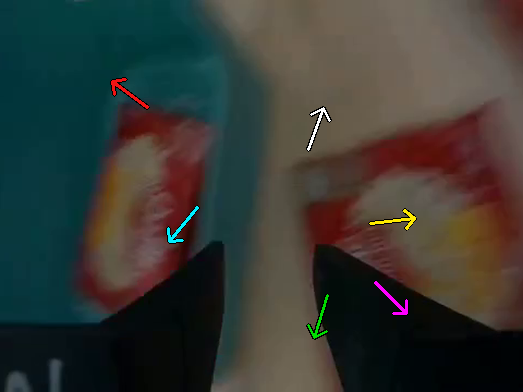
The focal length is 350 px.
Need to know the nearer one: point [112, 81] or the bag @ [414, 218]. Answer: The bag @ [414, 218].
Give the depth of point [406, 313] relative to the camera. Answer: 6.4cm.
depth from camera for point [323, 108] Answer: 21.5cm.
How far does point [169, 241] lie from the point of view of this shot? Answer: 22.4cm.
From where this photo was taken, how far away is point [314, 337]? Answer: 21.0cm.
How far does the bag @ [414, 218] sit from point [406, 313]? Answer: 13.5cm.
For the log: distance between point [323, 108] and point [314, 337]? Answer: 13.7cm.
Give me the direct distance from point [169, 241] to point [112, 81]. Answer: 14.8cm.
